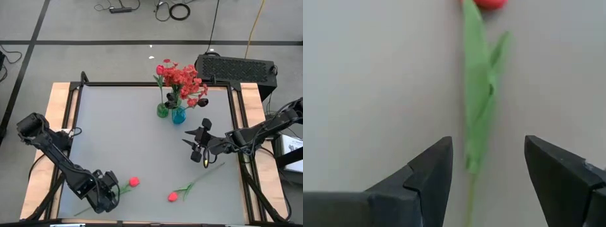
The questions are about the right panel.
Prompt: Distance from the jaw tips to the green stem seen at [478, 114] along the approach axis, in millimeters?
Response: about 41 mm

